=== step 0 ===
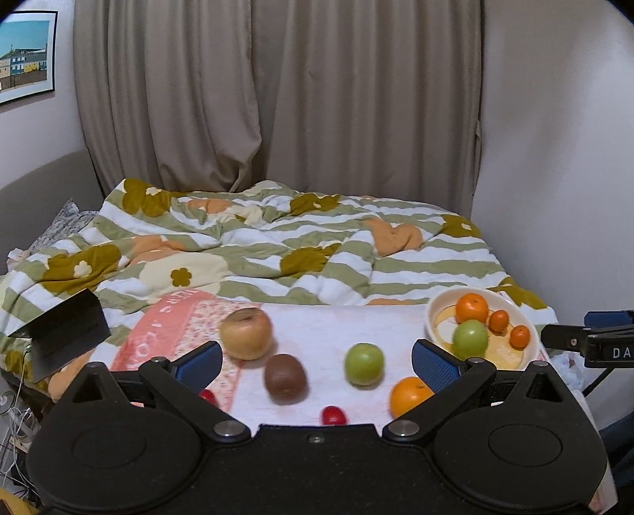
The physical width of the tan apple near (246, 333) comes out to 7.0 centimeters.
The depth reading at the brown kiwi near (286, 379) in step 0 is 32.6 centimeters.
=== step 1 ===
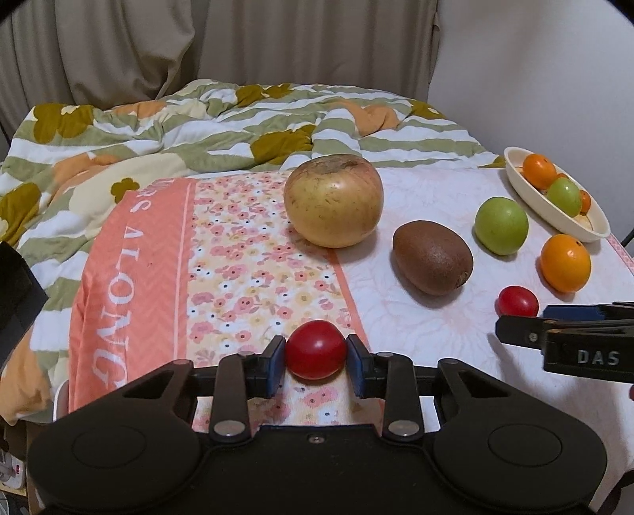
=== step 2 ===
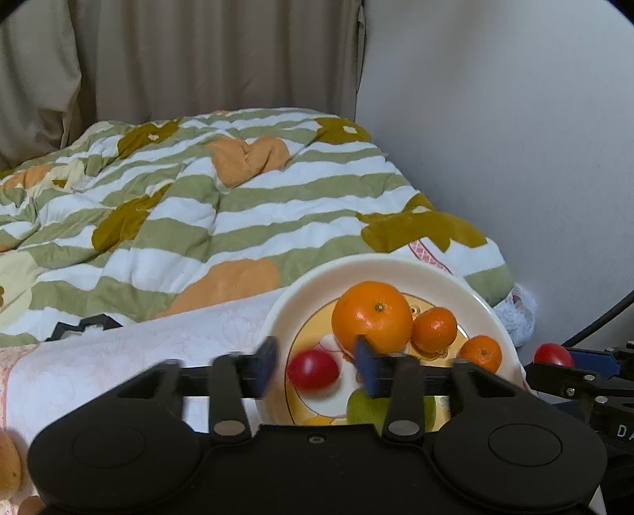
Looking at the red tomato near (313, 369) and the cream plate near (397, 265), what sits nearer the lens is the red tomato.
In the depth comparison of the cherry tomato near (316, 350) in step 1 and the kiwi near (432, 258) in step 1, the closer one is the cherry tomato.
